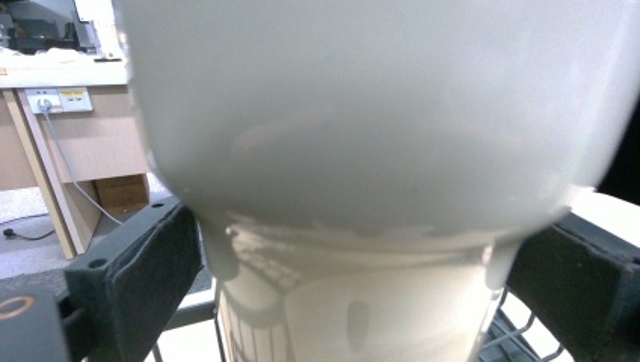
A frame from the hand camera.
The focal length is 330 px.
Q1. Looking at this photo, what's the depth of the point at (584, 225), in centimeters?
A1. Somewhere near 7.1 centimeters.

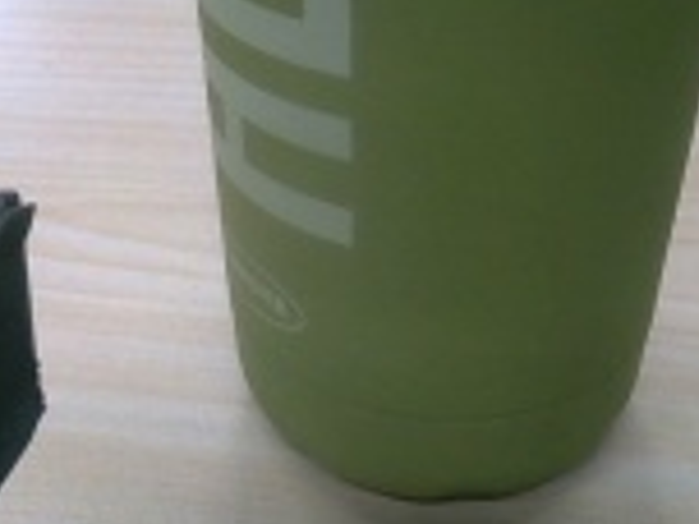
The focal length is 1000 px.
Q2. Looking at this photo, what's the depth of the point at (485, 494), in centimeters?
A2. Somewhere near 16.1 centimeters.

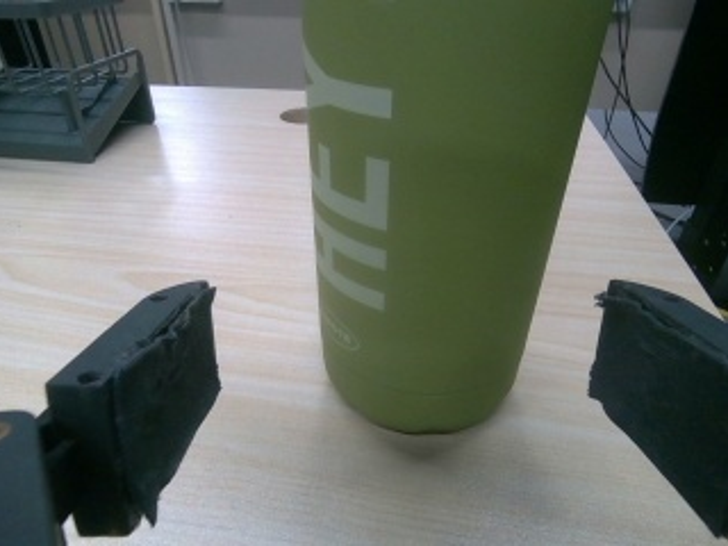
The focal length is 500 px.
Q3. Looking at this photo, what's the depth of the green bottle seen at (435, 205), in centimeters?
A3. Somewhere near 11.2 centimeters.

